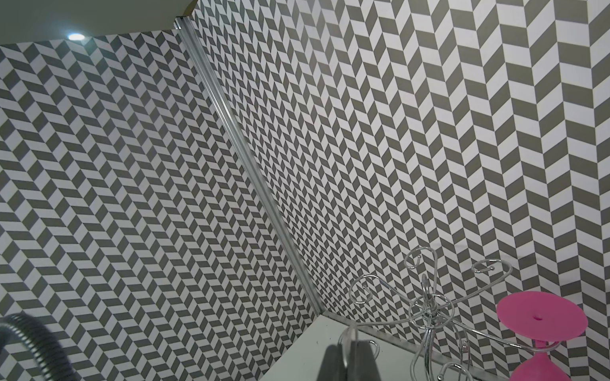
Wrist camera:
Of the two, the surface at column 113, row 48 and the surface at column 217, row 241, the one nearest the camera is the surface at column 113, row 48.
In the comparison between the surface at column 315, row 31 and the surface at column 155, row 60, the closer to the camera is the surface at column 315, row 31.
In the real scene, the surface at column 155, row 60 and the surface at column 131, row 355 are separated by 69.3 centimetres, point to point.
In this image, the depth of the surface at column 131, row 355 is roughly 67.2 centimetres.
The estimated depth of the surface at column 176, row 134 from the camera is 75.0 centimetres.
